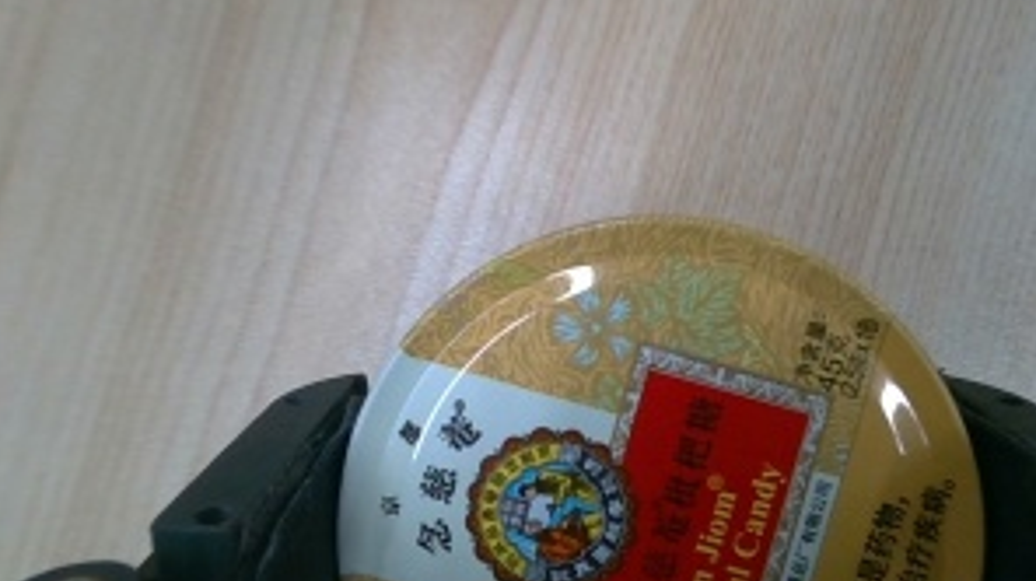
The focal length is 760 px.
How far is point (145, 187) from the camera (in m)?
0.12
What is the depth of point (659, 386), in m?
0.08
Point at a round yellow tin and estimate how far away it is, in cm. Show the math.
Pixel: (659, 519)
Edges: (344, 505), (978, 505)
Size in the image = 978 - 344 = 634 px
Real size ≈ 6.5 cm
Depth = focal length * real size / size in the image = 760 * 6.5 / 634 = 7.8 cm
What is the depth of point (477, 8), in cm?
11.5
